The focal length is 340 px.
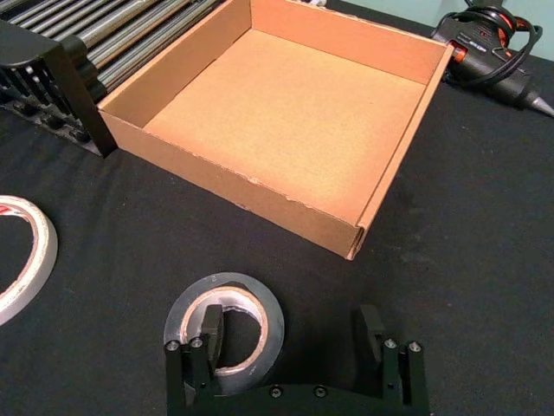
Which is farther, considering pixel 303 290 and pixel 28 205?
pixel 28 205

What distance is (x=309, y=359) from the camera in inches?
7.20

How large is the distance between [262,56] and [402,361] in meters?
0.289

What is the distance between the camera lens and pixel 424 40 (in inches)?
11.05

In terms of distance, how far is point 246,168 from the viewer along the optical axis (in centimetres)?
25.3

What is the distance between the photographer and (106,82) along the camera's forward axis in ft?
0.778

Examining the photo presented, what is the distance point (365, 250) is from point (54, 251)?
198mm

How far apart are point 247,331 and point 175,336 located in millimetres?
39

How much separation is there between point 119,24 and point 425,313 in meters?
0.270

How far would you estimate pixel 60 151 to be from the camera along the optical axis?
10.43 inches

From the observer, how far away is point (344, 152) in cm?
26.1

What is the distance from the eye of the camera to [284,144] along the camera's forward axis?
26.6cm

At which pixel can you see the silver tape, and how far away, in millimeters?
(270,316), 180 millimeters

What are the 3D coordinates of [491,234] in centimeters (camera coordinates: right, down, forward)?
(14.0, 1.4, 22.4)

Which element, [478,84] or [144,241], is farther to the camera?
[478,84]

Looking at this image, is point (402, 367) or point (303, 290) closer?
point (402, 367)

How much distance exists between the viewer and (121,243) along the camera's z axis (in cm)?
22.1

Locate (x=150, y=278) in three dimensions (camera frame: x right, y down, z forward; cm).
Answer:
(-7.9, 4.0, 20.8)
